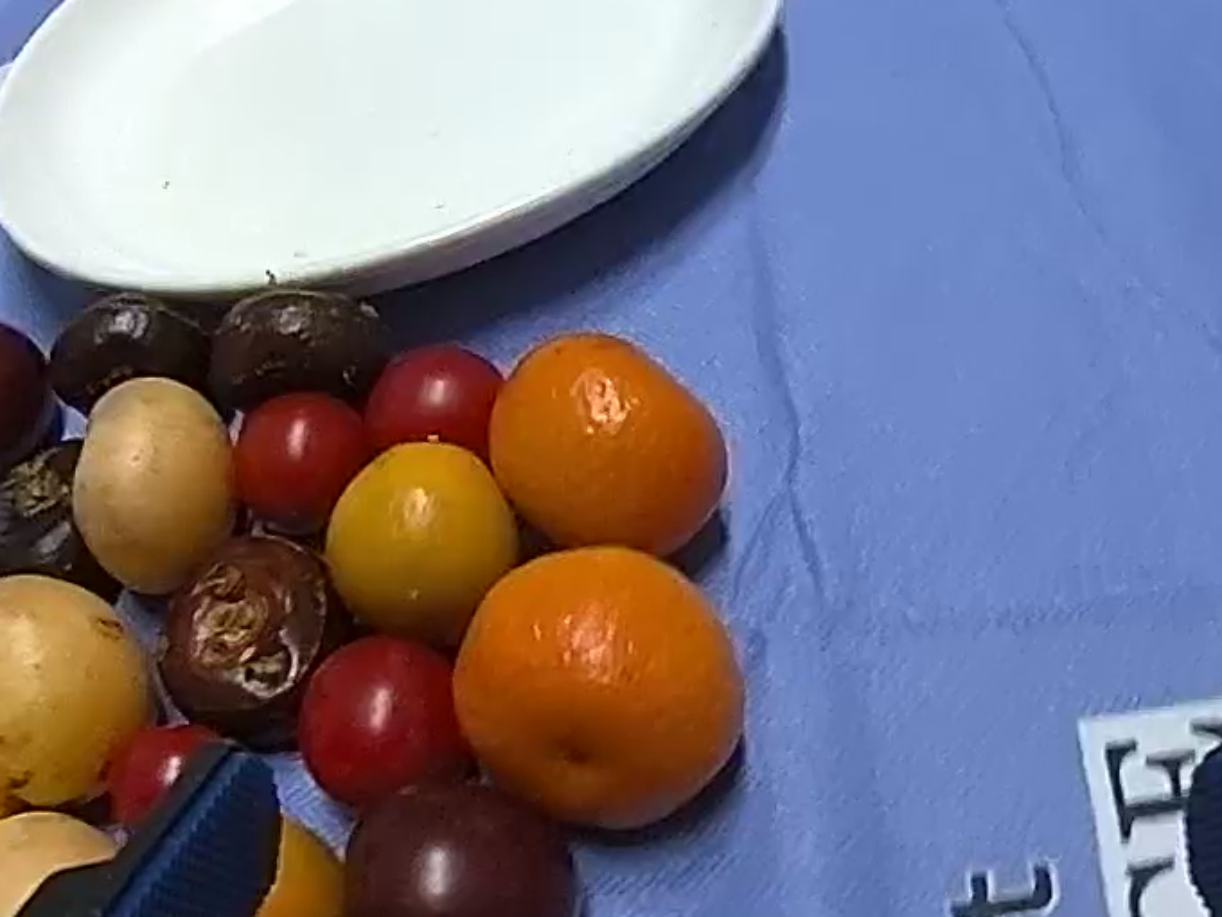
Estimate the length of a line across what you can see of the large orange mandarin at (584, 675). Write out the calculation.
Real size ≈ 4.7 cm
Endpoints: (477, 614), (728, 758)
Size in pixels = sqrt((728 - 477)^2 + (758 - 614)^2) = 289 px
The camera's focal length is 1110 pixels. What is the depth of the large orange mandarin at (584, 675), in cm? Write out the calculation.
Depth = focal length * real size / size in pixels = 1110 * 4.7 / 289 = 18.1 cm
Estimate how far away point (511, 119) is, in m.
0.310
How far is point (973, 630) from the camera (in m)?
0.210
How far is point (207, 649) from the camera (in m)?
0.192
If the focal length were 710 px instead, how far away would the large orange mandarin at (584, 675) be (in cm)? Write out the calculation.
Depth = focal length * real size / size in pixels = 710 * 4.7 / 289 = 11.5 cm
